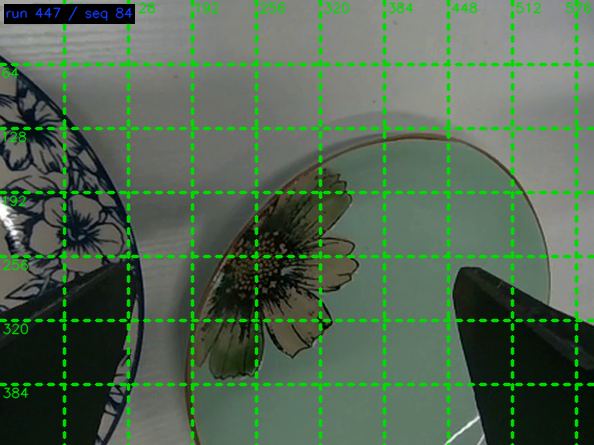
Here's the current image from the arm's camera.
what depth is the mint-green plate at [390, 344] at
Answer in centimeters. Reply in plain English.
Approximately 27.5 cm.
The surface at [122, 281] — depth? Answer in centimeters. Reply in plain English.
I'd say 14.1 cm.
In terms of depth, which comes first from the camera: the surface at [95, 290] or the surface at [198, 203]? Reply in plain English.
The surface at [95, 290] is nearer.
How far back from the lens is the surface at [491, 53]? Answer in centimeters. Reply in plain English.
About 26.2 cm.
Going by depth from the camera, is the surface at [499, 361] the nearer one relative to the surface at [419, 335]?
yes
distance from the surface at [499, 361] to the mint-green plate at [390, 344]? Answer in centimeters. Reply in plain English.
I get 15.9 cm.
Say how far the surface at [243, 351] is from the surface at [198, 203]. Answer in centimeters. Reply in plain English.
Looks like 6.8 cm.
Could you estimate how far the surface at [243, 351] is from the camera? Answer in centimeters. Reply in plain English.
That's 23.8 cm.
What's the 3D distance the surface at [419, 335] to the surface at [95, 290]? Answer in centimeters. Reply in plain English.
The distance is about 19.6 cm.
